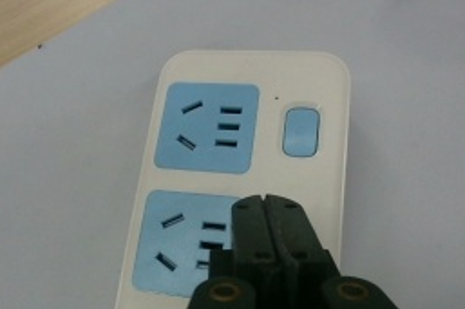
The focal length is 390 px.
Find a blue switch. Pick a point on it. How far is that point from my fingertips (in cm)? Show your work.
Where the fingertips would meet: pixel (265, 226), depth: about 11.4 cm
Blue switch: pixel (303, 118), depth: about 13.6 cm
Forward = object depth - fingertip depth = 13.6 - 11.4 = 2.2 cm
Right of the fingertips: about 1.5 cm
Down from the fingertips: about -3.6 cm
Distance = sqrt(forward^2 + right^2 + down^2) = sqrt(2.2^2 + 1.5^2 + (-3.6)^2) = 4.5 cm
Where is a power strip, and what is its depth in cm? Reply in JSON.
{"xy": [248, 125], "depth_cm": 13.8}
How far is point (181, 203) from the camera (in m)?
0.134
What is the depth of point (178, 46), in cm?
18.9
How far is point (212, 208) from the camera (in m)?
0.131
